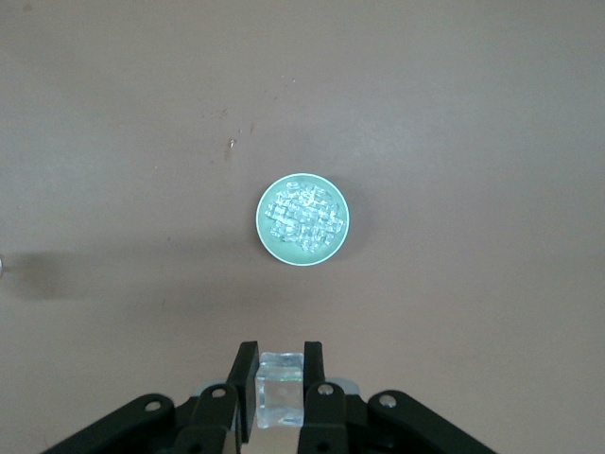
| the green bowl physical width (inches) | 5 |
